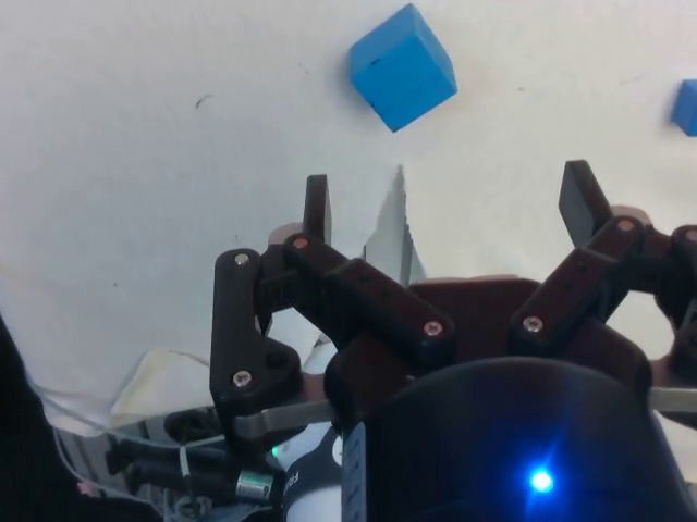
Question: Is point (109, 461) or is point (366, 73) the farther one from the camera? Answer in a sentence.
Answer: In terms of distance to the camera, between point (109, 461) and point (366, 73) the larger belongs to point (109, 461).

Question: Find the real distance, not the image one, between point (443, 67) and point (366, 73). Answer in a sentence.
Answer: Taking depth into account, point (443, 67) and point (366, 73) are 4.8 cm apart.

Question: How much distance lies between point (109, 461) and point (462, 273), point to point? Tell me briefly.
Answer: distance from point (109, 461) to point (462, 273) is roughly 50.4 cm

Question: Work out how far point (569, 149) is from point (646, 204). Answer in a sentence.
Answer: The segment joining point (569, 149) and point (646, 204) has a length of 8.5 cm.

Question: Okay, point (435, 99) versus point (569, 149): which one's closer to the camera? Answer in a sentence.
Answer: Checking point (435, 99) against point (569, 149), the one with less depth is point (435, 99).

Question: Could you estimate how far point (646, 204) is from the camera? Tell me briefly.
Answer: The depth of point (646, 204) is 52.2 cm.

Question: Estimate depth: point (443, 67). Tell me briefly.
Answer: The camera is separated from point (443, 67) by 41.0 cm.

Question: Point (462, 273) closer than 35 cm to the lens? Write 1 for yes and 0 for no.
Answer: 0

